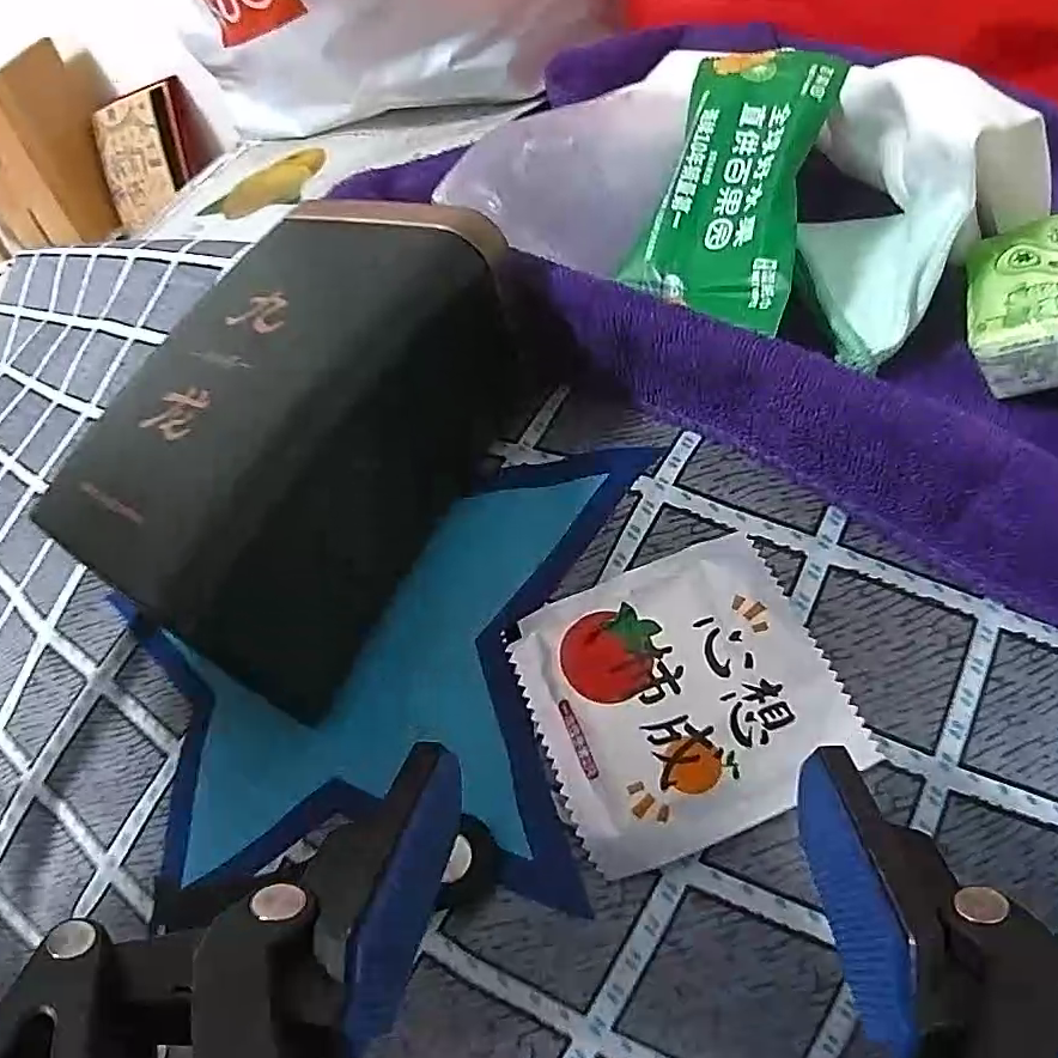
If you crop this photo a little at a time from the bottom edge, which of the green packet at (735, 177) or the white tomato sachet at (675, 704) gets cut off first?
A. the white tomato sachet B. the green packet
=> A
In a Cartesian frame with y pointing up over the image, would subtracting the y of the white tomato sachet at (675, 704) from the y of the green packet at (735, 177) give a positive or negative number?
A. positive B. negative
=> A
